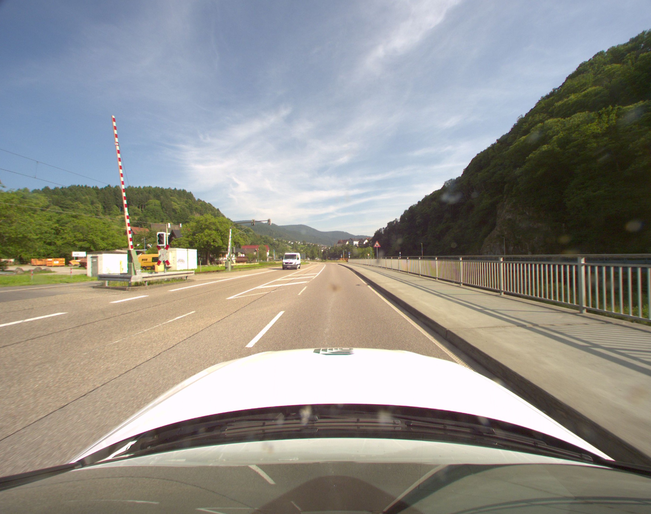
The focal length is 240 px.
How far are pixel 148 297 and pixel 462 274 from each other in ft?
41.8

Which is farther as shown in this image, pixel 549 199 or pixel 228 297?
pixel 549 199

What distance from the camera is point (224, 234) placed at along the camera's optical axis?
5407 cm

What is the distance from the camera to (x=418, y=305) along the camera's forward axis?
6576mm

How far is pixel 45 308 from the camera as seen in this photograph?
7.73 m

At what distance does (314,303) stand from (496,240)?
87.6 m

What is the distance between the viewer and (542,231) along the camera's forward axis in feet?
223

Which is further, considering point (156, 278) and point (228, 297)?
point (156, 278)

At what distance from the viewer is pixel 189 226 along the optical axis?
55.4 meters

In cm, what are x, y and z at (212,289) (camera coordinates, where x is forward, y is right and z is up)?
(1211, -584, -166)

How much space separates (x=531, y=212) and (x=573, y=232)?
13189mm

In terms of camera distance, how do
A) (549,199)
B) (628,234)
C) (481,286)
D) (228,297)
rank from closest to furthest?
(481,286) → (228,297) → (628,234) → (549,199)

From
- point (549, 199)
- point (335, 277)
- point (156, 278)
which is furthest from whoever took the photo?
point (549, 199)

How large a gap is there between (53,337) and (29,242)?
4656 cm

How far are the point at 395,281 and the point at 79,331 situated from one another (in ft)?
38.0

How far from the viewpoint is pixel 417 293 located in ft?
28.1

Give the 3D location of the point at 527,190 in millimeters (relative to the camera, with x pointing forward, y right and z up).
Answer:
(74492, 60508, 19644)

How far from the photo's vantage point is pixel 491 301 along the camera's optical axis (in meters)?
6.52

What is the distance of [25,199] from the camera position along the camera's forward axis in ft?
111

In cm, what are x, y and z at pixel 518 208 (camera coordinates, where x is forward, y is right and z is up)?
(7866, 6078, 1511)

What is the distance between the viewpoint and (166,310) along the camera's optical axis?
7214 millimetres

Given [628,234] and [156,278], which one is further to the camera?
[628,234]

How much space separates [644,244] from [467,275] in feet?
225
